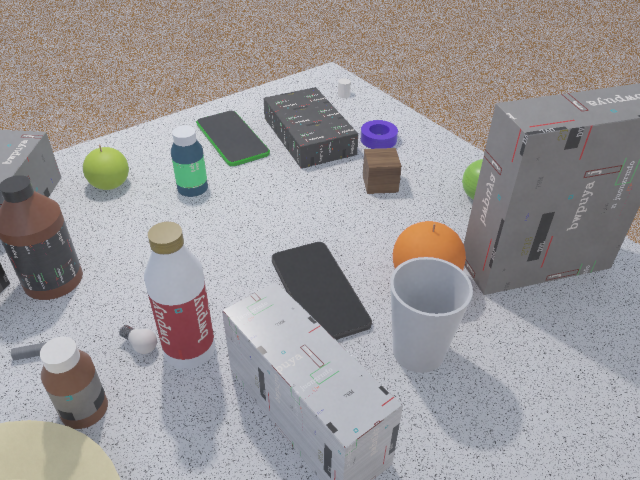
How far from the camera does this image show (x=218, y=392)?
59.8 cm

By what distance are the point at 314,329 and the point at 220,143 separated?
46.9cm

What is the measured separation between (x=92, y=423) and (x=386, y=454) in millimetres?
277

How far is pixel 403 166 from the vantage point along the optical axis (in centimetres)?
89.3

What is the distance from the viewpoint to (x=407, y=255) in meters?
0.664

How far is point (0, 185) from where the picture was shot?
61.7 cm

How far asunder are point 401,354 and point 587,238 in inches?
10.25

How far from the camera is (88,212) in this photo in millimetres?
806

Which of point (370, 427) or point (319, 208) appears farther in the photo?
point (319, 208)

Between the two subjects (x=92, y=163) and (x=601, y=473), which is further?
(x=92, y=163)

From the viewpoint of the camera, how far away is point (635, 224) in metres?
1.823

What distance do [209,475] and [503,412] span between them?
0.931 feet

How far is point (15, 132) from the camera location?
0.809m

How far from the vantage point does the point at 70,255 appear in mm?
680

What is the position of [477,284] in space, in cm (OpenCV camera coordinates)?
(18.6, 5.2, 71.0)

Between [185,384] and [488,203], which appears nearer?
[185,384]

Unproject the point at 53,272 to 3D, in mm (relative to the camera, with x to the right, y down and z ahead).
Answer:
(-295, 36, 667)
